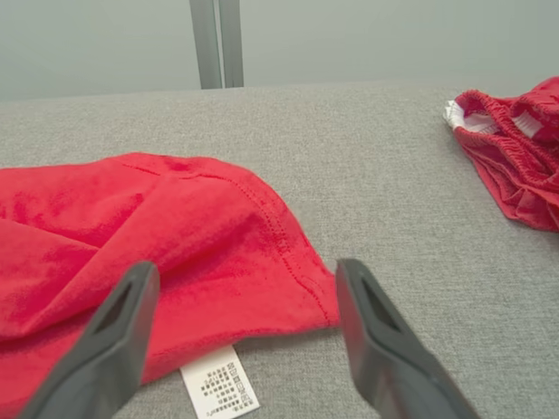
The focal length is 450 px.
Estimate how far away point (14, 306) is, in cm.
20.0
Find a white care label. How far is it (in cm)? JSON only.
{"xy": [224, 399], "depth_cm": 19.1}
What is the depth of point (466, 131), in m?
0.300
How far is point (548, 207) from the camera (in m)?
0.241
